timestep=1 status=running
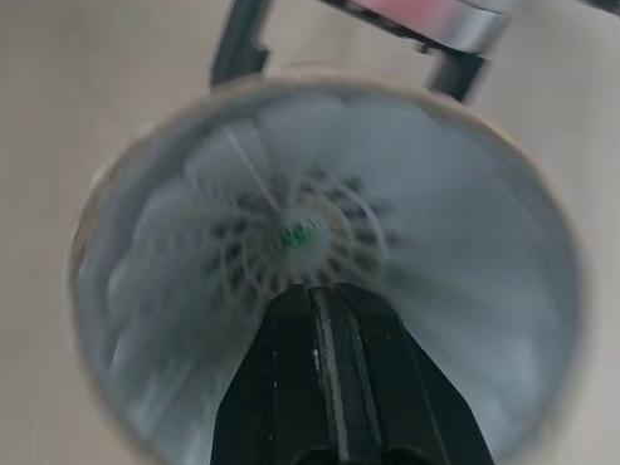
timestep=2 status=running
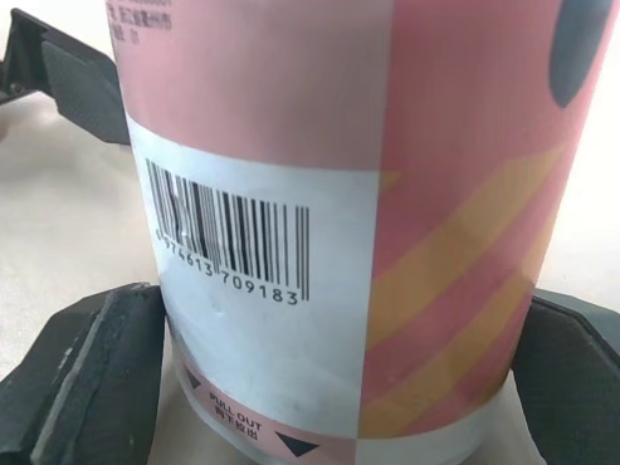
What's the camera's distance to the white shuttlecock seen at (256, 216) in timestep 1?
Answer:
12 cm
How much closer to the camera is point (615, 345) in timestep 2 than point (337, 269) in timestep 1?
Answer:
6 cm
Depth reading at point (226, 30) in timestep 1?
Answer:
16 cm
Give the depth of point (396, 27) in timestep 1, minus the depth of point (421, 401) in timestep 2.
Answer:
4 cm
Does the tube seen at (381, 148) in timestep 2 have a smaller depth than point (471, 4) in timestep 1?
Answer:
yep
